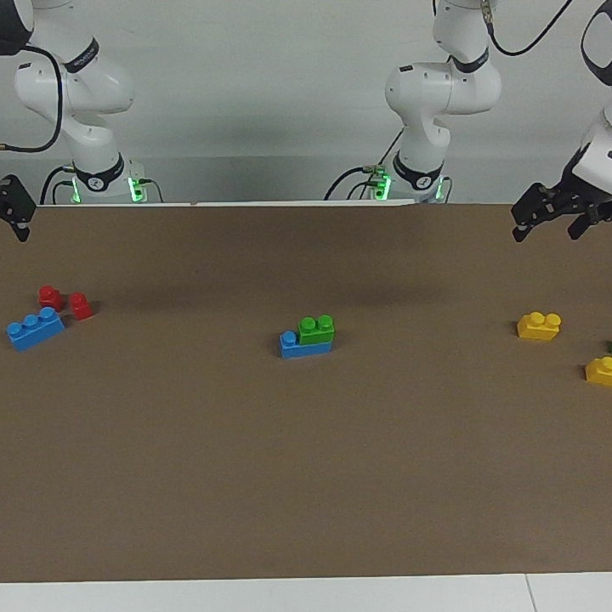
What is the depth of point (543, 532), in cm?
82.5
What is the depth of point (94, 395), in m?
0.953
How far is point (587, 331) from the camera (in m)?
1.050
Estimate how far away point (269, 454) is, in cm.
89.5
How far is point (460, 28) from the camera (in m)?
1.017
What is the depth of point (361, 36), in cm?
156.0
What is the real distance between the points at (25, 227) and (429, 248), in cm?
83.4
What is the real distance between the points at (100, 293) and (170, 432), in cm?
34.8
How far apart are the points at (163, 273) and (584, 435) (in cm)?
86.2
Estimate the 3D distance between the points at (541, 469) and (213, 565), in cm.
56.5
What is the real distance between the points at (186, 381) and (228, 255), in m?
0.318
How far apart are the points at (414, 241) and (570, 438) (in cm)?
50.2
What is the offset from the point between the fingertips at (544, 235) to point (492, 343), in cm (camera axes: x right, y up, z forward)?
2.3, -18.0, 23.3
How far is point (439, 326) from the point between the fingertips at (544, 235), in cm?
30.8
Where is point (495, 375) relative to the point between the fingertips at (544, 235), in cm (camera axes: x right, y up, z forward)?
1.4, -23.7, 19.8
